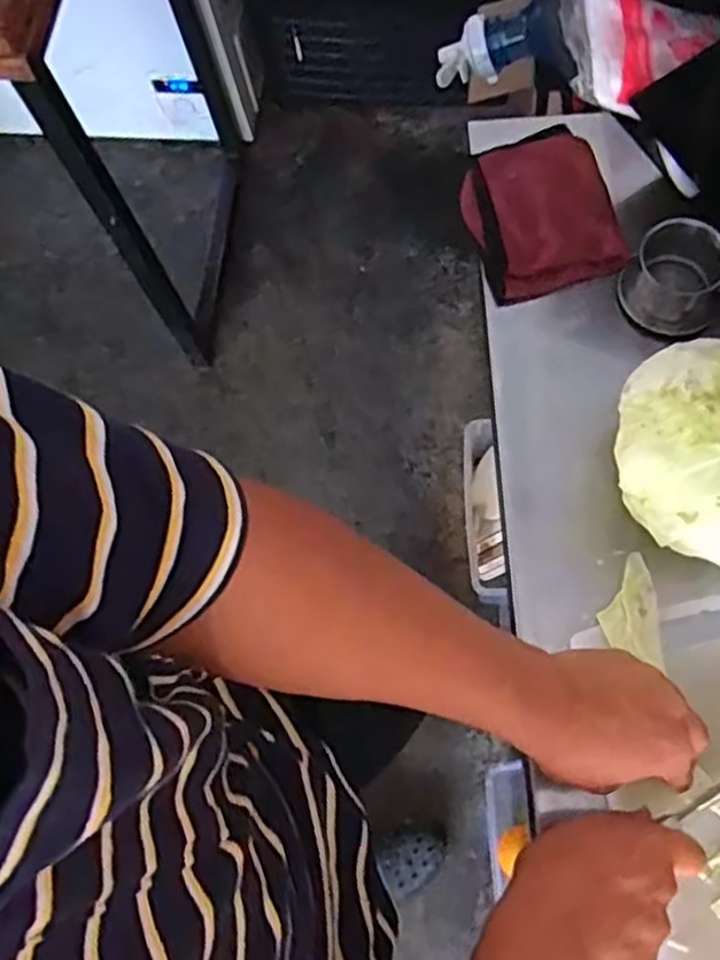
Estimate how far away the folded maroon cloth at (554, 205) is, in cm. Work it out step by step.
Edges: (512, 143), (565, 288)
Real span ≈ 14.1 cm
Span in pixels = √((565 − 512)² + (288 − 143)²) = 154 px
Focal length ≈ 780 px
Distance from the camera = focal length × real span ÷ span in pixels = 780 × 14.1 ÷ 154 = 71.4 cm
